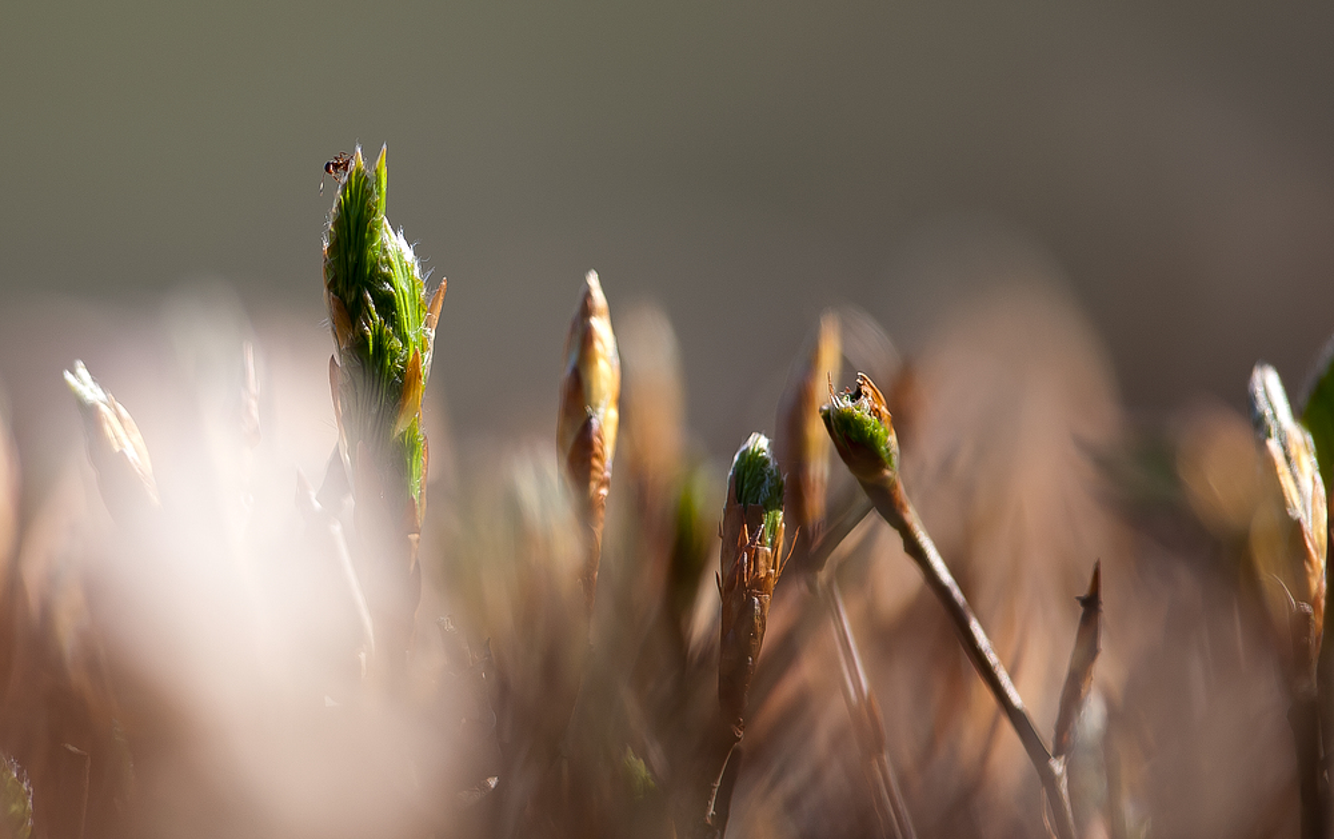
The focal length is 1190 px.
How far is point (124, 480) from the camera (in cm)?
9.3
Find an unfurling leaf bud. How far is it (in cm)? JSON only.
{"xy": [380, 391], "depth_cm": 9.0}
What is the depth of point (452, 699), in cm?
9.8
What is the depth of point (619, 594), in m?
0.109
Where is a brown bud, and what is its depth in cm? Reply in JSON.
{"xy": [1293, 487], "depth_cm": 8.7}
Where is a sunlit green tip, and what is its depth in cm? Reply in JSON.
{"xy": [862, 430], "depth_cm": 8.2}
